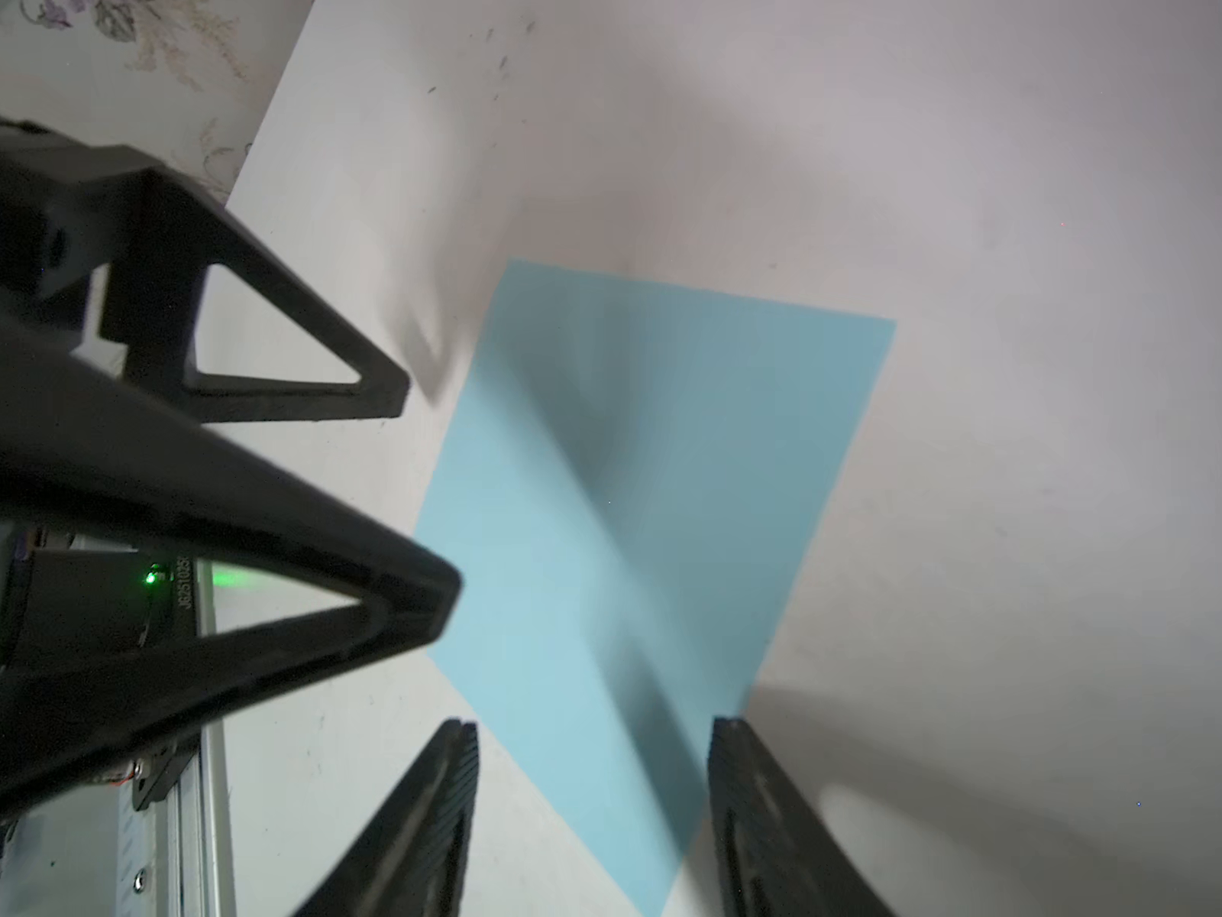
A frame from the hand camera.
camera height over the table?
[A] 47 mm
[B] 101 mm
B
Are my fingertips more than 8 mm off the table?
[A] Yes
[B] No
A
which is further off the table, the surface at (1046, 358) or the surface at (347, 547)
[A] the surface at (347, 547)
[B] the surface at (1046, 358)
A
